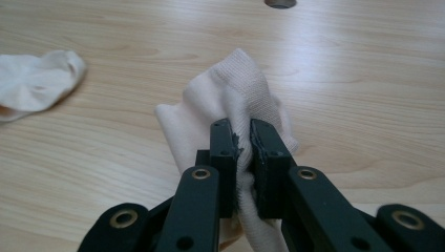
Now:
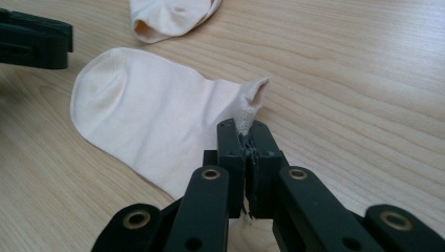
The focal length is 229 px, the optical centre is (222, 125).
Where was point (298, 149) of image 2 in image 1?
[146, 193]
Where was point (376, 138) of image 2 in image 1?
hidden
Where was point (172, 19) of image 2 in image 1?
[33, 96]
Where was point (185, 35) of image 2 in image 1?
[49, 109]
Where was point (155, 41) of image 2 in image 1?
[16, 118]
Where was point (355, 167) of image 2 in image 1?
hidden
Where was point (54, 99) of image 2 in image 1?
out of view
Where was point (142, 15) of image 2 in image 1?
out of view
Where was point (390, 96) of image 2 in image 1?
hidden
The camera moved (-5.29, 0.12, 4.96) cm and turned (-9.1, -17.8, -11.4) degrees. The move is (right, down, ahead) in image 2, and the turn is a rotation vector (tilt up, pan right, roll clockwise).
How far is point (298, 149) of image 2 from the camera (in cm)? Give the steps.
Match in image 1: (146, 193)
Lens distortion: small
Corrected for the turn = (146, 193) rotated by (9.1, 17.8, 11.4) degrees = (213, 144)
Shift in x = 213 - 298 = -85 px
Pixels from centre = 213 - 222 = -9 px
Depth = (focal length * move right - pixels from centre * move ahead) / shift = (229 * (-5.29) - (-9) * 4.96) / (-85) = (-1211.41 - (-44.64)) / (-85) = -1166.77 / (-85) = 13.7 cm
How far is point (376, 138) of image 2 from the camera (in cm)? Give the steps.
Match in image 1: hidden, so can't triangulate
Depth by eye ≈ 13.1 cm
